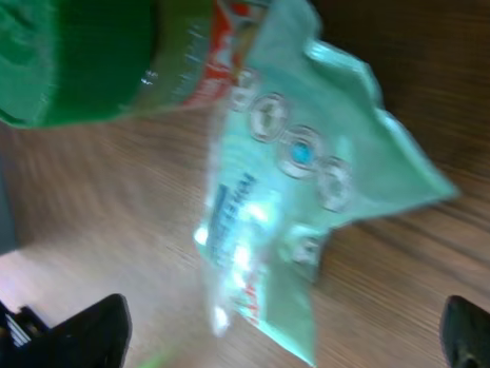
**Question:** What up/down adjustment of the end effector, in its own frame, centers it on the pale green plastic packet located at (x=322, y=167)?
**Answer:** Up 3.8 cm.

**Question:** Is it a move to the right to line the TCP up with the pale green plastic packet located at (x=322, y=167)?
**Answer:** Yes

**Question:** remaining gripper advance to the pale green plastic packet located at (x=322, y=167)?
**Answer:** Approximately 1.4 cm.

